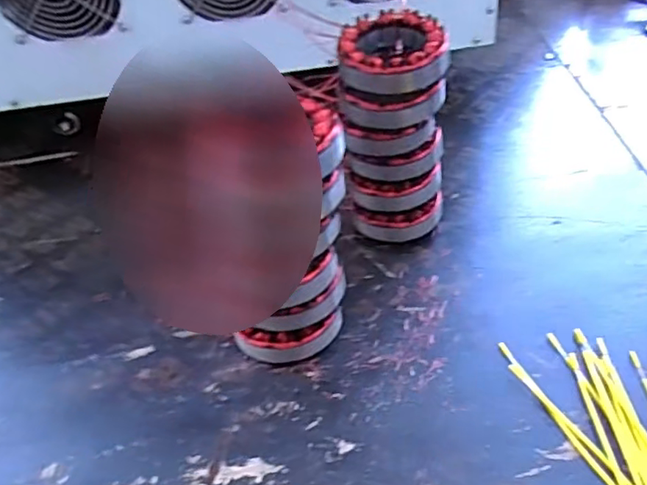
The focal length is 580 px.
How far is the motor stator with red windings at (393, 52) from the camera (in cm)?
47.0
